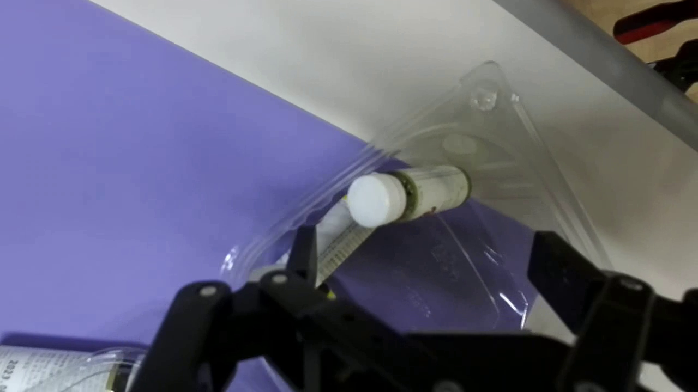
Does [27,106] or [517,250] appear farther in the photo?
[517,250]

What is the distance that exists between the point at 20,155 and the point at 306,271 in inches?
6.20

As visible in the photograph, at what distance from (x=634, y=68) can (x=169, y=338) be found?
0.304 metres

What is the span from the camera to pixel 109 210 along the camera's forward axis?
0.643ft

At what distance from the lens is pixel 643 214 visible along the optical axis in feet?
0.880

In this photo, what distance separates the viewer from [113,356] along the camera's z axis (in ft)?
0.627

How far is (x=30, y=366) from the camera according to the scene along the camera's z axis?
176mm

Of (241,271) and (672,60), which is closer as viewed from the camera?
(241,271)

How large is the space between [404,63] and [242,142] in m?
0.099

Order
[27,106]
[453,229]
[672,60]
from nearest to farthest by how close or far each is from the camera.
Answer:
[27,106], [453,229], [672,60]

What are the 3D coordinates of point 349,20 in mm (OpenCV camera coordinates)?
(-1, -95, 214)

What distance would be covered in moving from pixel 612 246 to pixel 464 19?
17.6 cm

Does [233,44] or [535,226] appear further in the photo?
[535,226]

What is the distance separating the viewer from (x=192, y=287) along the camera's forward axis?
0.107 meters

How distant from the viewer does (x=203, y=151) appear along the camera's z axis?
0.667 ft

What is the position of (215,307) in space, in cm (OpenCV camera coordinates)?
(-3.4, 2.7, 10.0)

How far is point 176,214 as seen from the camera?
0.666ft

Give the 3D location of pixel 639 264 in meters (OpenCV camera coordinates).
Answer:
(0.196, 0.045, 0.271)

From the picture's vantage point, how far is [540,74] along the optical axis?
242 mm

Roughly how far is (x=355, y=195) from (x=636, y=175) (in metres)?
0.212

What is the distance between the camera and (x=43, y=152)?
0.616 ft

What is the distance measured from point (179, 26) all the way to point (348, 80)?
0.287ft

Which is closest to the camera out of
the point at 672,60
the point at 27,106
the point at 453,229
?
the point at 27,106
